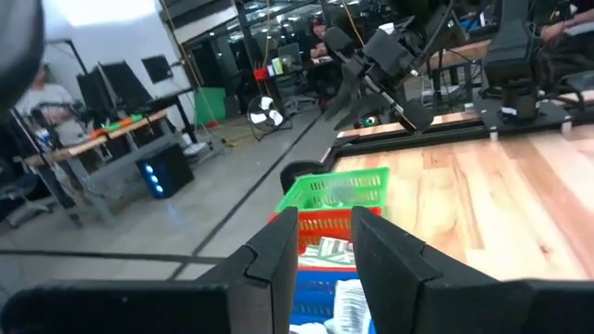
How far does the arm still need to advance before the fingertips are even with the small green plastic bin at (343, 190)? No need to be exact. Still 36 cm.
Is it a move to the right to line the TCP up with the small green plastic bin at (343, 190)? yes
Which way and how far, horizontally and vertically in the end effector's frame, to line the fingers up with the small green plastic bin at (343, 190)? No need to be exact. It's 6 cm right and 14 cm down.
